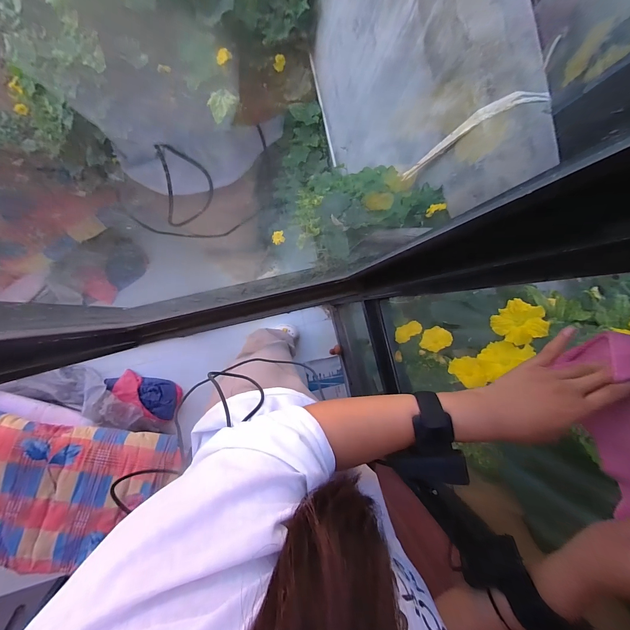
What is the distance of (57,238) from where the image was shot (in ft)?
3.788

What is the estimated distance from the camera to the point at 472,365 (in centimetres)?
61.8

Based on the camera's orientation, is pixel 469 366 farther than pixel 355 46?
No

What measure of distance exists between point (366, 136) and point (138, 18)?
5.483ft

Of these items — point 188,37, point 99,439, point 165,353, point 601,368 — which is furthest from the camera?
point 188,37

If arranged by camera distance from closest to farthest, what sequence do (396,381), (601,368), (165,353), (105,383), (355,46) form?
(601,368) < (396,381) < (105,383) < (165,353) < (355,46)

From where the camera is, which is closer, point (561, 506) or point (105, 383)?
point (561, 506)

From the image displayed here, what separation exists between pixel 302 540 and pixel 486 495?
794 mm

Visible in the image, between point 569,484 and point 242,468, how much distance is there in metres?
0.625

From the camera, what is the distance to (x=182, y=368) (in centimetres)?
149.2

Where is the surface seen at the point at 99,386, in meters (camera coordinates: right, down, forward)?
(-0.915, 0.306, 1.255)

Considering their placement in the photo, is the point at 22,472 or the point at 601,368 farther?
the point at 22,472

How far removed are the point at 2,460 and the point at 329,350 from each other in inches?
52.29

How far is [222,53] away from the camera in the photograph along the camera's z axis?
1958mm

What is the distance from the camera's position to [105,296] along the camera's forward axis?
1.321 meters

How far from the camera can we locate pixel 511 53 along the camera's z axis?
942mm

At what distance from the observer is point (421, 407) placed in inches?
11.57

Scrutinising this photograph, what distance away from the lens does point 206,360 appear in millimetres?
1534

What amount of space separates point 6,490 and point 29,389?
14.33 inches

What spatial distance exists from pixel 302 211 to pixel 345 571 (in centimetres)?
265.9

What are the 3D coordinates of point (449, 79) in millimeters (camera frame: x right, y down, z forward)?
(510, -893, 1121)

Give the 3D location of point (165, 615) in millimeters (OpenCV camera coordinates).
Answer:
(-64, 130, 127)

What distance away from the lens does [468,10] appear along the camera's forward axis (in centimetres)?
99.6
